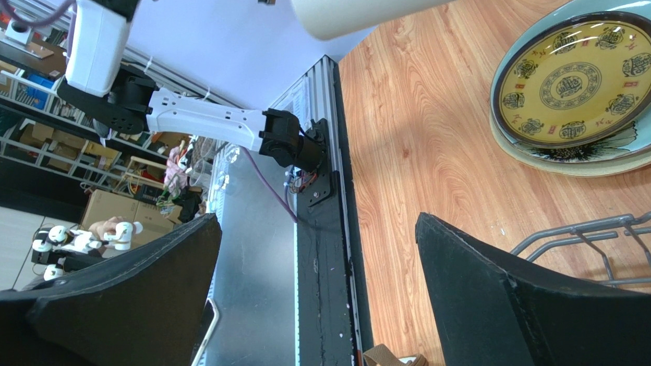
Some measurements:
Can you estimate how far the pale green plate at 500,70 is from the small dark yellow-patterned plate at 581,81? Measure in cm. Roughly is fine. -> 9
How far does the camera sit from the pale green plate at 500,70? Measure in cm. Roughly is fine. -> 42
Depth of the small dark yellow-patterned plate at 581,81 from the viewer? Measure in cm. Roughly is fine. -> 36
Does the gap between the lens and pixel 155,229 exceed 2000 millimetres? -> yep
